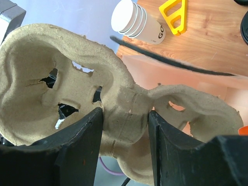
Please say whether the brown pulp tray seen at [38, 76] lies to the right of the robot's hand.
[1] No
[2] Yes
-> [1] No
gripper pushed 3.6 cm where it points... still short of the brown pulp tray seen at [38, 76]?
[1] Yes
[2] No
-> [2] No
